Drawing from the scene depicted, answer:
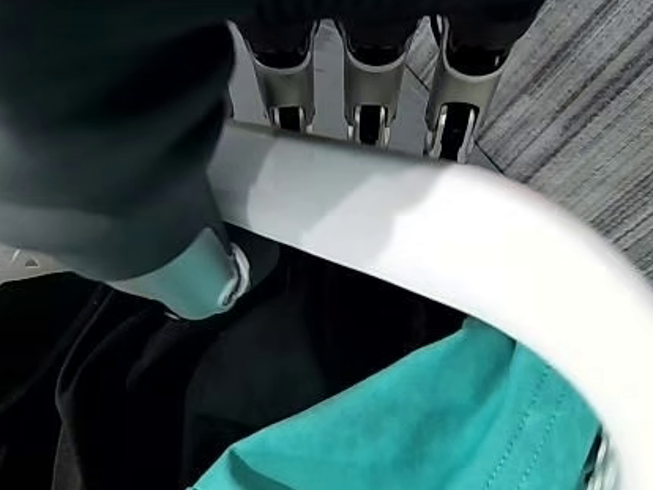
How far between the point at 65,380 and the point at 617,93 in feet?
2.22

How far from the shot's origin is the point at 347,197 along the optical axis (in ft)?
0.28

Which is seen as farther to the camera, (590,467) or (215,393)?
(215,393)

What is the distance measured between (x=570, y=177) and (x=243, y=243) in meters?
0.66

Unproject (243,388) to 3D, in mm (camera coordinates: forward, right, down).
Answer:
(152, -26, 45)

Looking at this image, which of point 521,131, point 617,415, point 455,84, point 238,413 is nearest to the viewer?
point 617,415

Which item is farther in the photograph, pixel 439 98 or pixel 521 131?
pixel 521 131

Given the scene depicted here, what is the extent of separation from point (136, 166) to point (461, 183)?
47 mm

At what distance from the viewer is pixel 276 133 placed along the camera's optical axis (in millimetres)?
94

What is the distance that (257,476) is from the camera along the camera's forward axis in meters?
0.13

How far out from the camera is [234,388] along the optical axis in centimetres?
15.3

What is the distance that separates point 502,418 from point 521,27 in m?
0.09

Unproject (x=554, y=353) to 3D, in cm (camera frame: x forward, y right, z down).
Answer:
(7.6, 3.5, 1.7)

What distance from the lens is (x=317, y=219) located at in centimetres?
8.8

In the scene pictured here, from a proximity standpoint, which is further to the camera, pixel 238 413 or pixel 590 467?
pixel 238 413

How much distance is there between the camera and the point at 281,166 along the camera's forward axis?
0.294 feet

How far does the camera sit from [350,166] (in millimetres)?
85

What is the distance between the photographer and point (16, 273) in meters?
0.21

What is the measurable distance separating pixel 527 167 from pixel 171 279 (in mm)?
696

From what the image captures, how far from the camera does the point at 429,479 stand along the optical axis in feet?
0.40

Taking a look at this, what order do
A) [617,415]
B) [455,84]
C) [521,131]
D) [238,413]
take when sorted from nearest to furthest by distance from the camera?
[617,415]
[455,84]
[238,413]
[521,131]

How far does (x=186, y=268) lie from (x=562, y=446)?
98mm

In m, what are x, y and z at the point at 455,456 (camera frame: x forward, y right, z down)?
(0.124, 0.032, 0.053)
